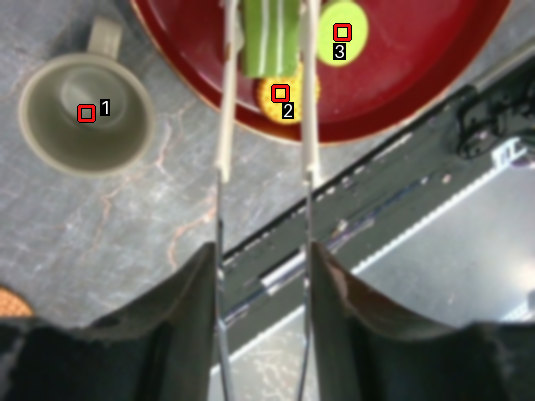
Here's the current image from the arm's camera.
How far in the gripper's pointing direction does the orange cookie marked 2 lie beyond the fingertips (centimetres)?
14.7 centimetres

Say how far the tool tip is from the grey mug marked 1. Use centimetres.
15.9 centimetres

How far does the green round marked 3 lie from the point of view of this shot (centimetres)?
25.9 centimetres

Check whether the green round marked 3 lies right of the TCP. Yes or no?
Yes

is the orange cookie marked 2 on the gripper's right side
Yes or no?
Yes

